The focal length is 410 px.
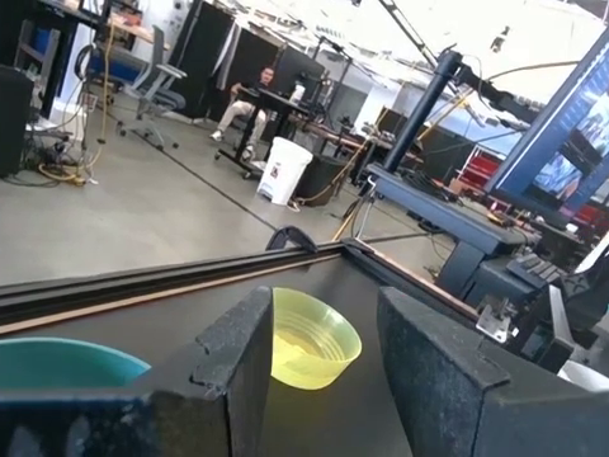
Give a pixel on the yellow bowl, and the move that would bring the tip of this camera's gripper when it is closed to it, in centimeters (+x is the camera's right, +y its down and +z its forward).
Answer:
(311, 337), offset (0.2, 10.1, 35.2)

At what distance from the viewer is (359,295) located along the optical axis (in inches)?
26.79

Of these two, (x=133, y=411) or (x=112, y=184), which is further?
(x=112, y=184)

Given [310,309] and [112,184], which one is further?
[112,184]

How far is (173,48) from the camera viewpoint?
4.747 metres

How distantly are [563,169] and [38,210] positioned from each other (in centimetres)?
243.2

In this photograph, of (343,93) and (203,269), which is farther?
(343,93)

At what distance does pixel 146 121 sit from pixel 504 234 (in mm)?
4703

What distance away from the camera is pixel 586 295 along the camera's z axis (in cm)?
62.7

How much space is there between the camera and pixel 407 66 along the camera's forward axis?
483.2 cm

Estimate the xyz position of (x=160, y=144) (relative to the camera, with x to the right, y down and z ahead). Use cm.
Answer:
(-159.8, -93.4, 450.1)

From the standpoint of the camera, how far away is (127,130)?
4439 mm

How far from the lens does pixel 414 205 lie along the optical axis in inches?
48.23

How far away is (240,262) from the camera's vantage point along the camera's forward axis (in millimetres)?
562

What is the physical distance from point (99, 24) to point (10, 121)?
1015 mm

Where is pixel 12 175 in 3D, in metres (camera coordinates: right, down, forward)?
(-1.741, -0.314, 2.363)

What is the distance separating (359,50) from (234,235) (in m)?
3.135

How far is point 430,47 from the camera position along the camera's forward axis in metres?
4.377
